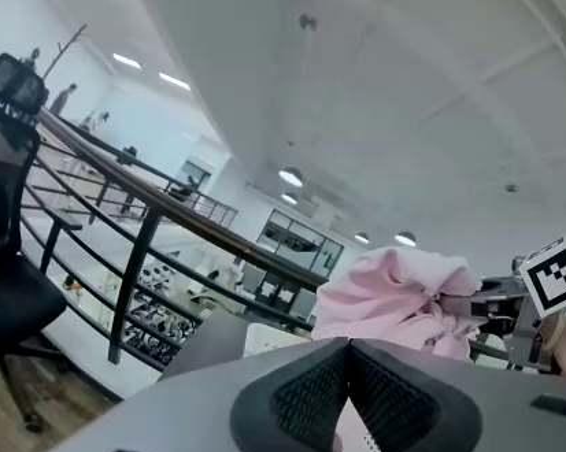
> Checking: how far is pixel (369, 106) from pixel (398, 85)?
a) 1.11 m b) 0.39 m c) 0.66 m
c
> How far does pixel (398, 85) lie from the point of view of this shot?
a) 0.59 m b) 2.32 m c) 4.57 m d) 1.17 m
b
> What's the depth to pixel (244, 97)?
a) 3.42 m b) 5.55 m
a
> Is pixel (335, 114) more distant from the camera than 7 m?
a) No b) Yes
a
> Check which of pixel (369, 106) and pixel (269, 241) is farther from the camera.
a) pixel (269, 241) b) pixel (369, 106)
a
> Does pixel (489, 132) sit beyond the 1 m mark from the camera?
a) No b) Yes
b
